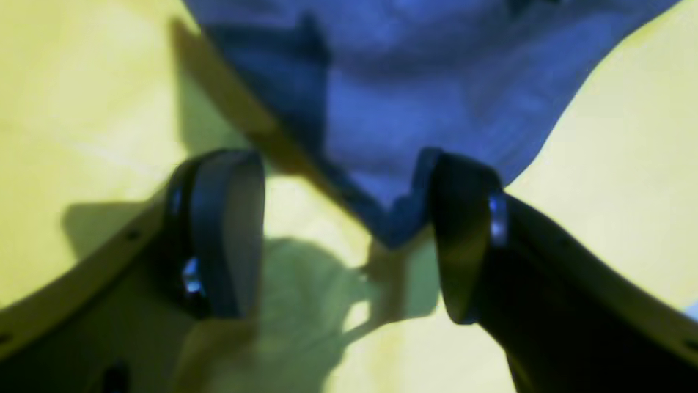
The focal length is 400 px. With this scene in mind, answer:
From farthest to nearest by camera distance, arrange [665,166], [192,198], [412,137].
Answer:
[665,166], [412,137], [192,198]

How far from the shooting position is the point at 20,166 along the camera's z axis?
0.102 meters

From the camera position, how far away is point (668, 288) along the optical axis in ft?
0.767

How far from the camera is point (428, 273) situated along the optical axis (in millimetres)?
167

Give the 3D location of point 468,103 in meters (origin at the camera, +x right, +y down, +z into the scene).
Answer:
(0.038, -0.030, 0.130)

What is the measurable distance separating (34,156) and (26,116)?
0.035ft

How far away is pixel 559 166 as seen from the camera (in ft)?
0.511

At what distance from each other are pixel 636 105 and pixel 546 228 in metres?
0.110

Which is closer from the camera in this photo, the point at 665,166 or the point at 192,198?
the point at 192,198

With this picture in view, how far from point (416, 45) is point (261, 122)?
0.164 ft

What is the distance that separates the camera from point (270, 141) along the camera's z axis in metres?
0.119

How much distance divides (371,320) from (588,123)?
115 mm

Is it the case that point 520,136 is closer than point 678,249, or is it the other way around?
point 520,136

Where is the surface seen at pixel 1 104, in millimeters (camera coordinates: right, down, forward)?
(-83, -22, 94)

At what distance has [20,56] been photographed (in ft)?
0.296

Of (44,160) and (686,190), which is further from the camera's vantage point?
(686,190)

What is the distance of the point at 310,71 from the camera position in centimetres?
10.9

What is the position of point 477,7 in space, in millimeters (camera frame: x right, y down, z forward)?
(37, -54, 114)

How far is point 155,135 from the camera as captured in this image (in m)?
0.108

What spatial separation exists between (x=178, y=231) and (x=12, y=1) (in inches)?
2.49

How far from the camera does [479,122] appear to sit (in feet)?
0.436

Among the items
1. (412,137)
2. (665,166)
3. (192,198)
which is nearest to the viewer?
(192,198)

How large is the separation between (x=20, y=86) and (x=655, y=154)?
22.0cm
